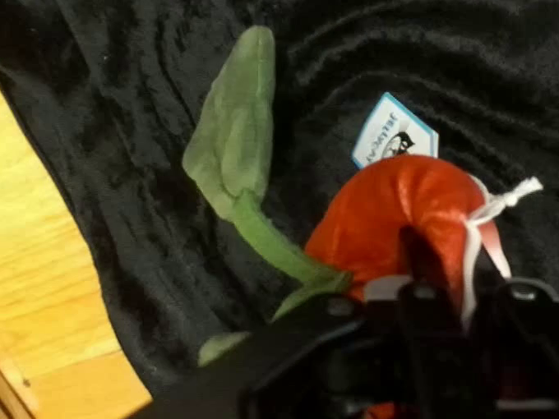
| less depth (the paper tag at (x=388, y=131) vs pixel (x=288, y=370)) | pixel (x=288, y=370) |
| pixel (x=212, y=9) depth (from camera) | 25 cm |
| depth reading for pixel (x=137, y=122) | 27 cm |
